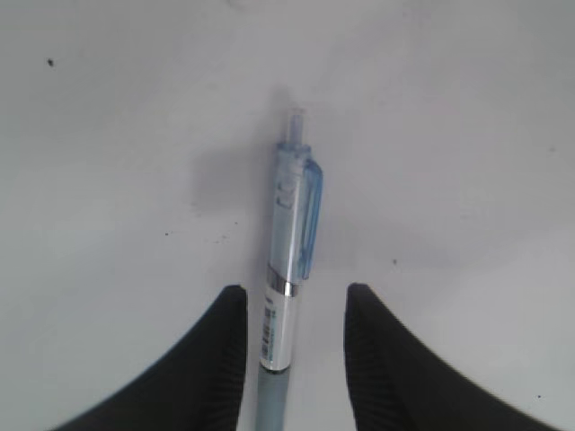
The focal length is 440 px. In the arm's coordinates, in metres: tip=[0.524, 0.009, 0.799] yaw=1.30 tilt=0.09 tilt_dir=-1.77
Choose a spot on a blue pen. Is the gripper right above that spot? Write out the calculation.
Blue pen: pixel (289, 260)
Where the gripper would land: (302, 263)
Error right in the picture ≈ -0.004 m
Error up in the picture ≈ 0.001 m
Picture right, in the arm's axes = (cos(yaw), sin(yaw)) = (cos(1.30), sin(1.30)) = (0.267, 0.964)
Picture up, in the arm's axes = (-sin(yaw), cos(yaw)) = (-0.964, 0.267)
Move = error right × picture right + error up × picture up = -0.004 × (0.267, 0.964) + 0.001 × (-0.964, 0.267) = (-0.002, -0.004) m
Target = tip + move = (0.524, 0.009) + (-0.002, -0.004) = (0.522, 0.005) m
Distance to move = √((-0.002)² + (-0.004)²) = 0.004 m
Lined up (within 0.02 m)? 0.004 < 0.02, so yes
